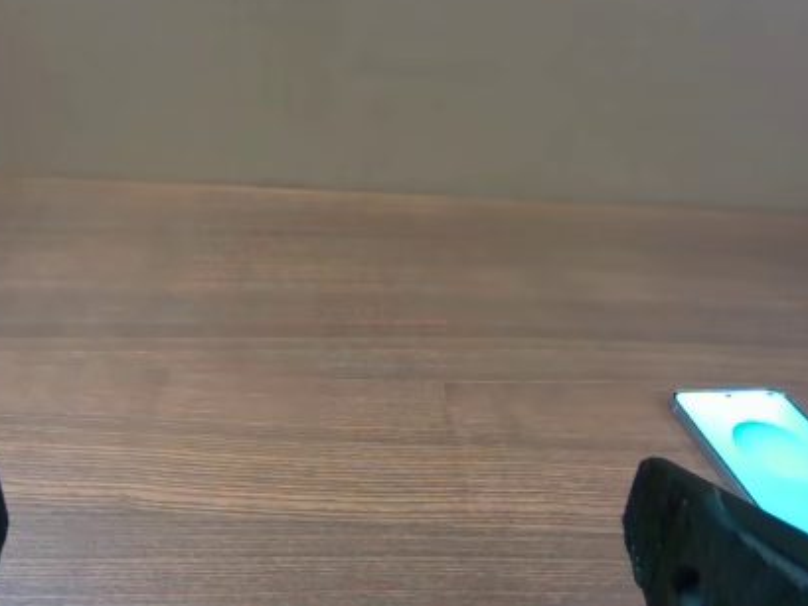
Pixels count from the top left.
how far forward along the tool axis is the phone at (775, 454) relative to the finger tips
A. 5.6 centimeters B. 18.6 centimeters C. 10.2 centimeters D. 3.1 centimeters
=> B
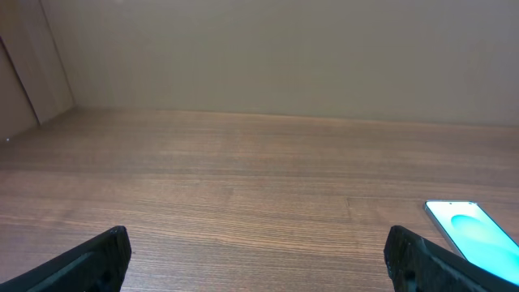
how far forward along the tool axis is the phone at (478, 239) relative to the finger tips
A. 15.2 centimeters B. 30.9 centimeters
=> A
